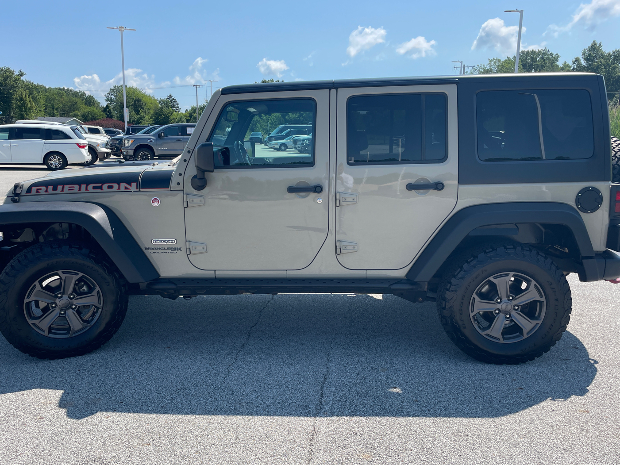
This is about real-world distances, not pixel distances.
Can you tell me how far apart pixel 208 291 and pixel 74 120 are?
74212mm

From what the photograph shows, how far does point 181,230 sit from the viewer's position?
3.95 m

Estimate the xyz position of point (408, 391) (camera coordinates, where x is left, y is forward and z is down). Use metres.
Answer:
(-0.64, 3.49, 1.04)

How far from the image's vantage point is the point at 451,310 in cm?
385

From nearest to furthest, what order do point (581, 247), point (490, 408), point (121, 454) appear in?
point (121, 454) → point (490, 408) → point (581, 247)

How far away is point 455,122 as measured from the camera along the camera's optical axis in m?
3.87

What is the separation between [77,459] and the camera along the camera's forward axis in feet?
8.95

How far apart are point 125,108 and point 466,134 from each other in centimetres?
4429

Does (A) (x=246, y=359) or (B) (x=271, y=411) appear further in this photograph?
(A) (x=246, y=359)

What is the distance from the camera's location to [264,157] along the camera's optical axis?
12.9ft

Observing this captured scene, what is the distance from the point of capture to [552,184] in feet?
12.7

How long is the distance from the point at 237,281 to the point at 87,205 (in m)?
1.23

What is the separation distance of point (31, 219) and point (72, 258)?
1.31 ft

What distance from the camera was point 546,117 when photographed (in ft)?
12.8

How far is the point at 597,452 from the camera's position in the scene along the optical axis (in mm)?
2831

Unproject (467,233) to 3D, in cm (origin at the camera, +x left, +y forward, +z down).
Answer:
(-112, 381, 1)

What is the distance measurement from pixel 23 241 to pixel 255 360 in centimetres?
210

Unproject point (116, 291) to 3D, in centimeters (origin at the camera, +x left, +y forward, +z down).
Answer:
(143, 391, 44)

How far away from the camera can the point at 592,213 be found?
12.8ft

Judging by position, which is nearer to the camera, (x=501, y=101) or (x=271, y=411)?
(x=271, y=411)

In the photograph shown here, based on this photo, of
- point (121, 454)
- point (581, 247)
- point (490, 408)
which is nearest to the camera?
point (121, 454)

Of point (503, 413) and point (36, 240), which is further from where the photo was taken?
point (36, 240)

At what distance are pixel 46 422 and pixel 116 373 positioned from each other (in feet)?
2.19
